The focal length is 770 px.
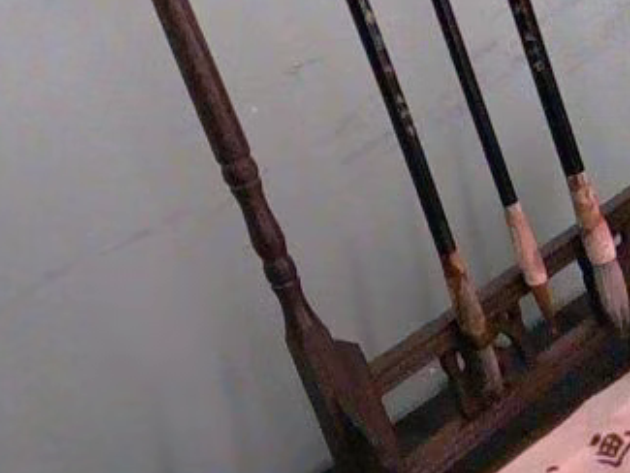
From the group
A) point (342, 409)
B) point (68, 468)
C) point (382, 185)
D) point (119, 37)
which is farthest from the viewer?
point (382, 185)

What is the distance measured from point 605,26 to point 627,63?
3.1 centimetres

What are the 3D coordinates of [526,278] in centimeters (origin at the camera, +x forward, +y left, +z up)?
(31.5, -8.2, -1.6)

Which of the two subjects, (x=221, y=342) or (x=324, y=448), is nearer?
(x=221, y=342)

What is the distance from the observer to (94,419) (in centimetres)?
38.9

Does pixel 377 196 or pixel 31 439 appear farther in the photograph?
pixel 377 196

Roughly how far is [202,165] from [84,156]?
0.202 ft

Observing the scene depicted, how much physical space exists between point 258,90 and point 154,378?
6.37 inches

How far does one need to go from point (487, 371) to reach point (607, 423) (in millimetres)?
49

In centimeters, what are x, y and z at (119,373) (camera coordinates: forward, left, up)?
(39.0, 10.2, -7.1)

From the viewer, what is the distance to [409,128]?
290 millimetres

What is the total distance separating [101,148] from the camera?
362 millimetres

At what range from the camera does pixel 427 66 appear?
1.451 ft

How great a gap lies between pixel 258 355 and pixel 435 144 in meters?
0.16

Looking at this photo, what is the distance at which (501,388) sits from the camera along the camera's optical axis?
0.30 meters

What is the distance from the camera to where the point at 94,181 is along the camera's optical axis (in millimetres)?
363

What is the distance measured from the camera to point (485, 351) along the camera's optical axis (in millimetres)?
295

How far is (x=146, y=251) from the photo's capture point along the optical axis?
38.3 centimetres

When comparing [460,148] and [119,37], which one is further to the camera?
[460,148]

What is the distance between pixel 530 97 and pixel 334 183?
141 mm

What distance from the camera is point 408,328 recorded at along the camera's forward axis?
0.47 metres

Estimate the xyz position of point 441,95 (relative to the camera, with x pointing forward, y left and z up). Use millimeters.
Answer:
(451, -71, 81)

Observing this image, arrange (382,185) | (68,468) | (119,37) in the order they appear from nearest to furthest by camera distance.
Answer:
(119,37), (68,468), (382,185)
